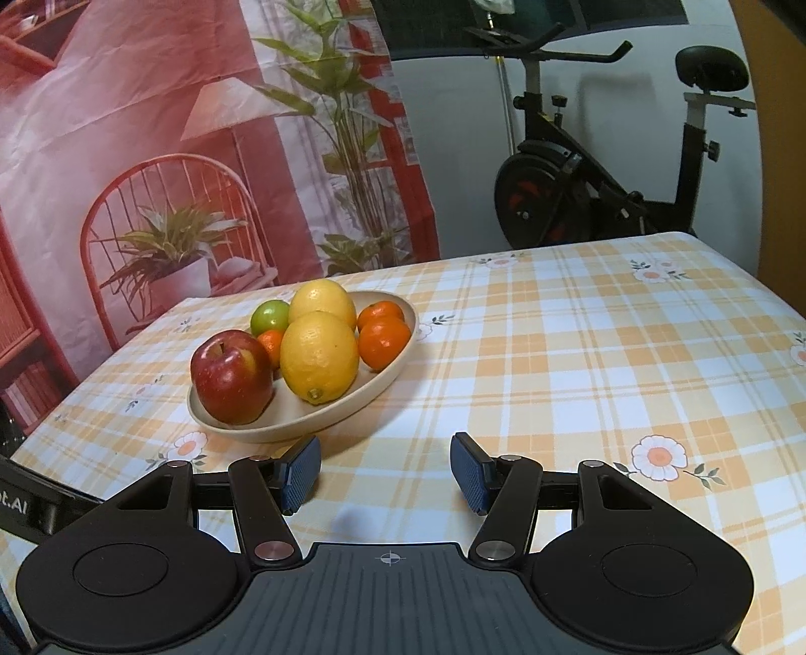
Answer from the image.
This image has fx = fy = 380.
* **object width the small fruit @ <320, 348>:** 5.4 cm
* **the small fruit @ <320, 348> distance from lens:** 22.9 cm
